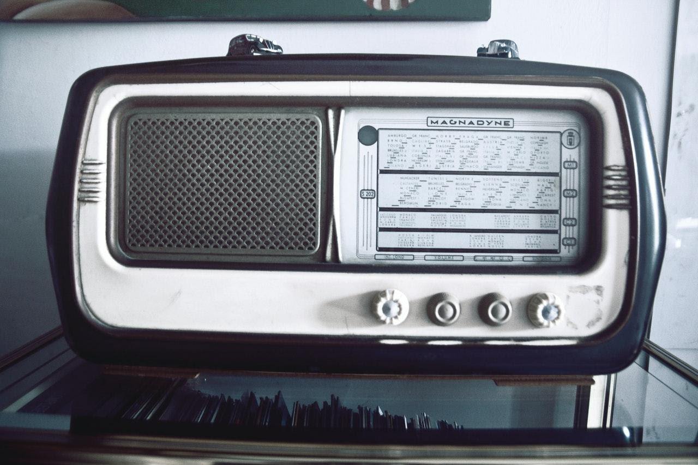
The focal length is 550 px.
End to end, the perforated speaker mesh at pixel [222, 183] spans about 17.1 centimetres.
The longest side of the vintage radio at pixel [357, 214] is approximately 53.5 centimetres.
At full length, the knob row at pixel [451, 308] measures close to 16.0 centimetres.
